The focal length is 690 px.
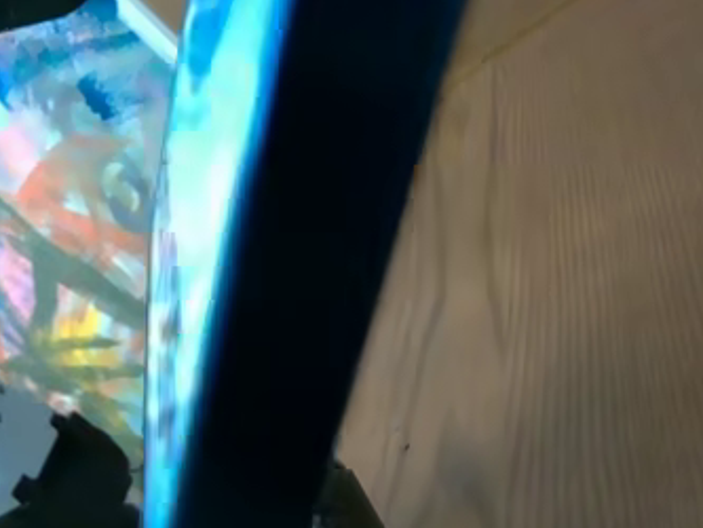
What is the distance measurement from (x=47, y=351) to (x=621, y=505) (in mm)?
1207

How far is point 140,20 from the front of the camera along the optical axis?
2.619ft

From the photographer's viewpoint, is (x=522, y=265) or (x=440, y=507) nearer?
(x=440, y=507)

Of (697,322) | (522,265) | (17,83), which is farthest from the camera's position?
(17,83)

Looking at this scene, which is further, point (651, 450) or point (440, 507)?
point (440, 507)

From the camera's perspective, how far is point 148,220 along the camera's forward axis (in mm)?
1022

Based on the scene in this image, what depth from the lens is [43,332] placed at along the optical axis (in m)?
1.251

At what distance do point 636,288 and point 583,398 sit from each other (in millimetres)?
70

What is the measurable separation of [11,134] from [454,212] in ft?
2.298

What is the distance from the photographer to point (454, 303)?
0.502m

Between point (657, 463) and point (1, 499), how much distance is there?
0.325 metres

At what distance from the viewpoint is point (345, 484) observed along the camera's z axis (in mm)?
91

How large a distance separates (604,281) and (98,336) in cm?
102.8

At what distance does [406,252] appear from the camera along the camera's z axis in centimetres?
60.2

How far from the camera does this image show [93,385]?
1.329 metres

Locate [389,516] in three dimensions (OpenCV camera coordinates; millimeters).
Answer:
(21, 147, 402)

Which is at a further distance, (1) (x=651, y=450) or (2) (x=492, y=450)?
(2) (x=492, y=450)

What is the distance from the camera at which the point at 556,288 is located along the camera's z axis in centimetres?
43.6

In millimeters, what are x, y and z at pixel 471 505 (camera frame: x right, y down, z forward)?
(62, 127, 367)

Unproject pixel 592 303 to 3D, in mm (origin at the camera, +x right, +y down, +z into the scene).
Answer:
(135, 22, 406)

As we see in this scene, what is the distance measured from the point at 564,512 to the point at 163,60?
71.5 cm

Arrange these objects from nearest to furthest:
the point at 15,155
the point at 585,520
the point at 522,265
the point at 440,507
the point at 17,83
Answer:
the point at 585,520 → the point at 440,507 → the point at 522,265 → the point at 17,83 → the point at 15,155

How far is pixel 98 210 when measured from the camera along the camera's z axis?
1.024 meters
